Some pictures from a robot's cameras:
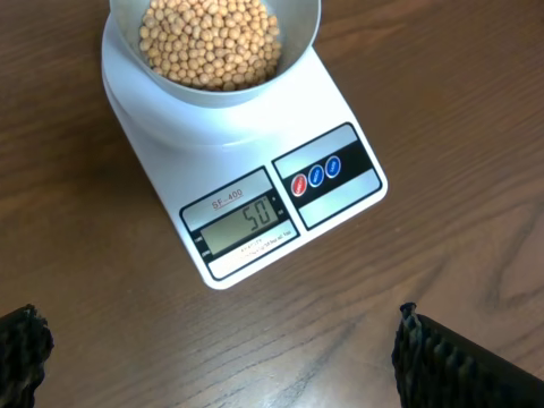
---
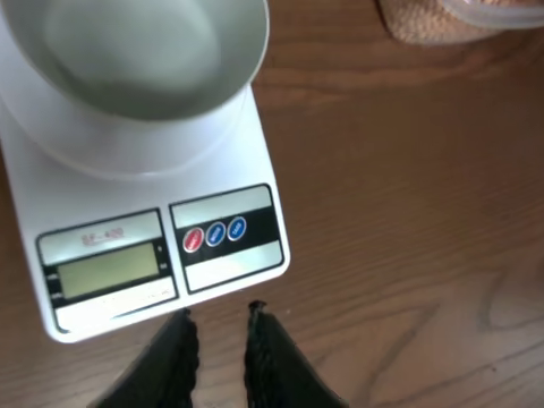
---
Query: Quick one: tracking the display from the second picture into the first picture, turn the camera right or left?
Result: Right
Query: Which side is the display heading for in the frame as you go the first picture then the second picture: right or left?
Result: Left
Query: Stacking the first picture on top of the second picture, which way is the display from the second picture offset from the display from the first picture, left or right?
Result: Left
